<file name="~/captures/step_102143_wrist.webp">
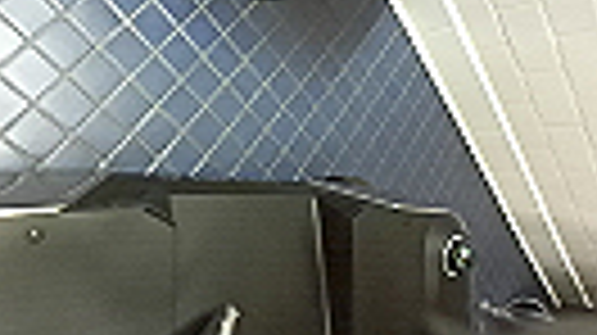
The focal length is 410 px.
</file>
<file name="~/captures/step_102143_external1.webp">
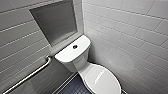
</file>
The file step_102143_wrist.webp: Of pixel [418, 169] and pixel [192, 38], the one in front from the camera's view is pixel [192, 38].
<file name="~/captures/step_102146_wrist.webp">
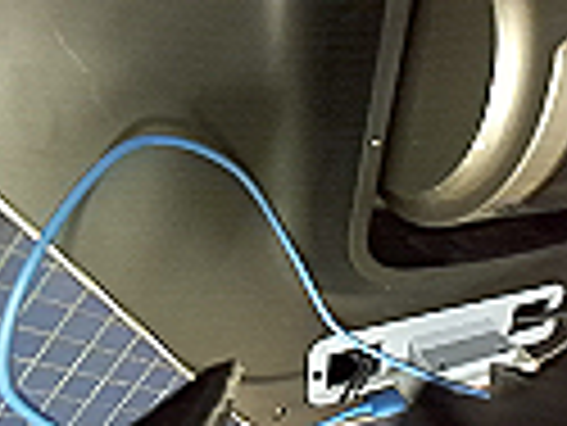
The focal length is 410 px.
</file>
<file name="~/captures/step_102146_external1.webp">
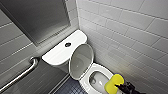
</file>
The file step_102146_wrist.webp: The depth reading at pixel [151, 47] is 16 centimeters.
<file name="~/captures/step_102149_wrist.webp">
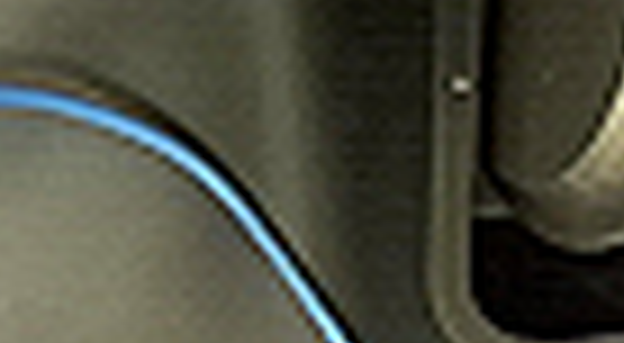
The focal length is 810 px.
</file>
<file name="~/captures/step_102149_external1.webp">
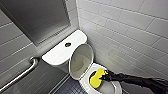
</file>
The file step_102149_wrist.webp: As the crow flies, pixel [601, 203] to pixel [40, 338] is 13 centimeters.
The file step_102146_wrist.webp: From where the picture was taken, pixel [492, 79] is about 13 centimeters away.
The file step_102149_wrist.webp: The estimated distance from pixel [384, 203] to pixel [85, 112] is 7 centimeters.
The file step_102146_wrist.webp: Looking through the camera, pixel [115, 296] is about 20 centimeters away.
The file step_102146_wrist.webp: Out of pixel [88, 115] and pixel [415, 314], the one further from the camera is pixel [415, 314].
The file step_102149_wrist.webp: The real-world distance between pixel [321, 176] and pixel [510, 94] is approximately 5 centimeters.
